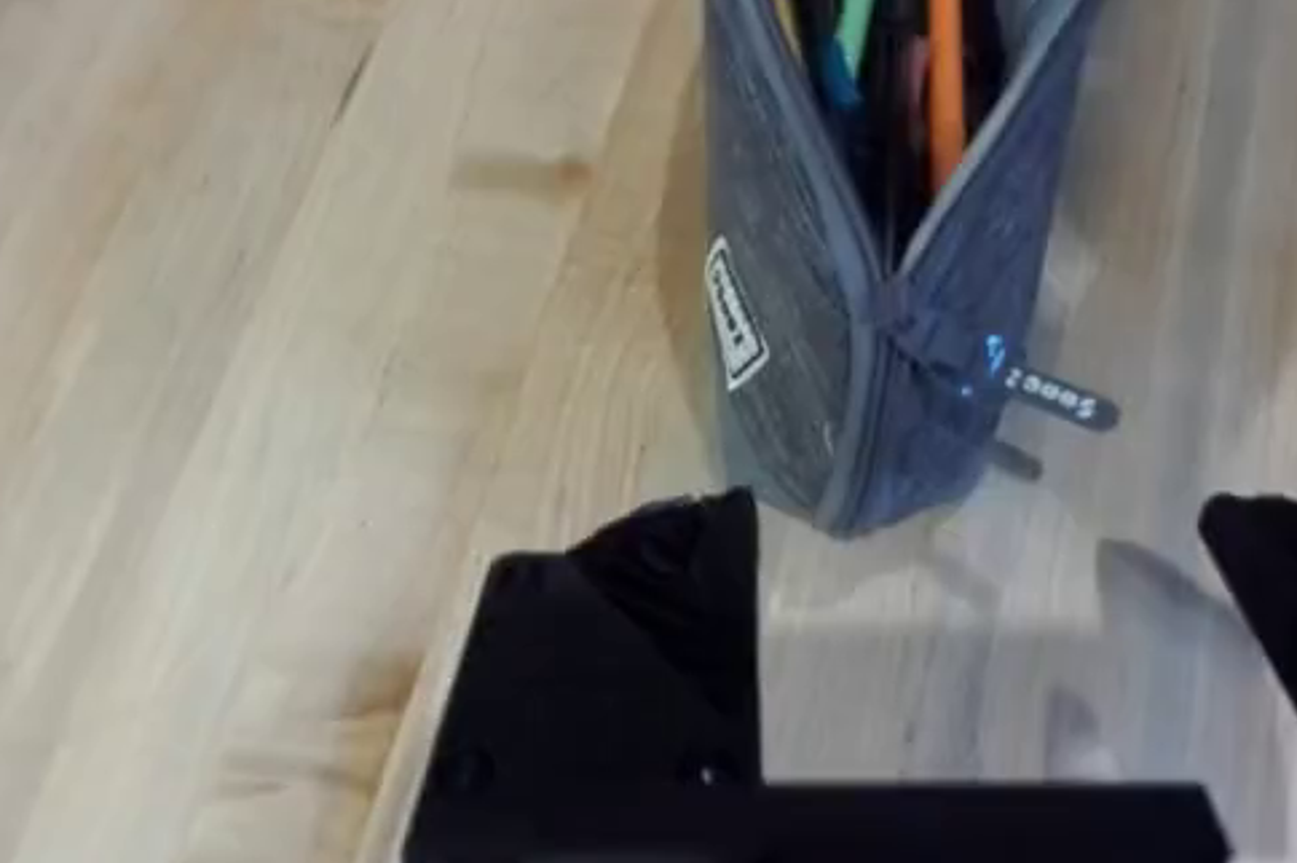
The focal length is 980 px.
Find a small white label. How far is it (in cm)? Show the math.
Position in the image: (735, 328)
Opposite edges: (717, 239), (749, 378)
Span in the image = √((749 − 717)² + (378 − 239)²) = 143 px
Physical span ≈ 3.8 cm
Depth = focal length × physical span / span in the image = 980 × 3.8 / 143 = 26.0 cm
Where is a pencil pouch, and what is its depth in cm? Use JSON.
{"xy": [872, 373], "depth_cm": 21.8}
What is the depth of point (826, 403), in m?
0.229
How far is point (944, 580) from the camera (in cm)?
28.2
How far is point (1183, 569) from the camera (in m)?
0.282
